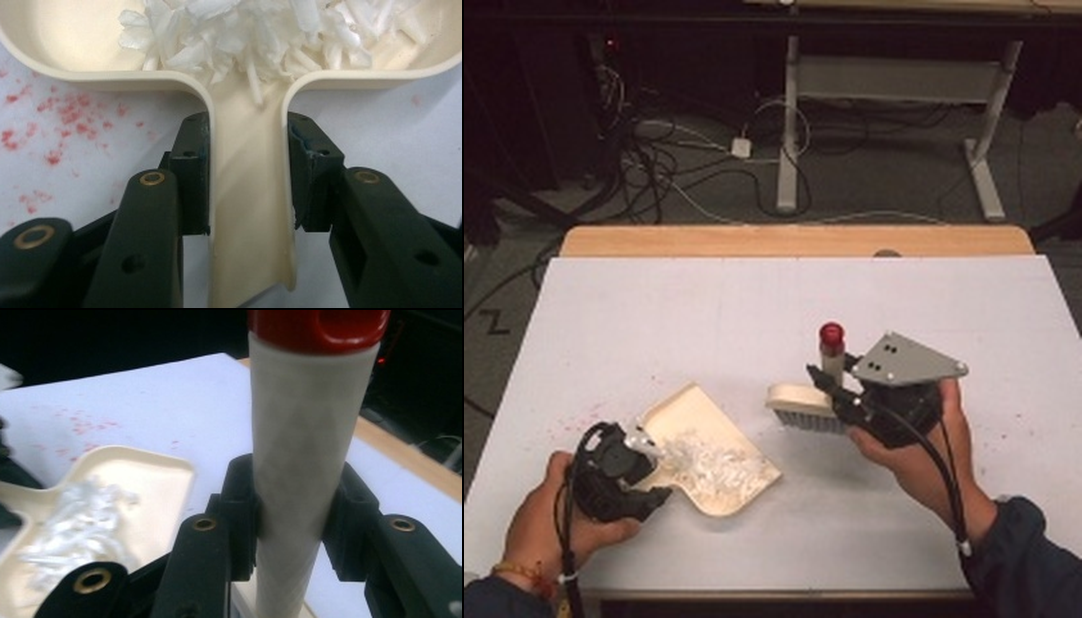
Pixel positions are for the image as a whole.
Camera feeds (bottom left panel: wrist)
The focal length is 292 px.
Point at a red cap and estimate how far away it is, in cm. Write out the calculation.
Pixel: (318, 328)
Edge pixels: (253, 332), (383, 332)
Span in pixels = 383 - 253 = 130 px
Actual span ≈ 2.4 cm
Distance from the camera = focal length × actual span / span in pixels = 292 × 2.4 / 130 = 5.4 cm
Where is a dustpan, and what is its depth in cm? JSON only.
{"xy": [133, 476], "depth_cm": 29.7}
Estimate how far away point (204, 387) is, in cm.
46.0
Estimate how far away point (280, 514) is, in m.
0.081
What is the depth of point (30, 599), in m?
0.197
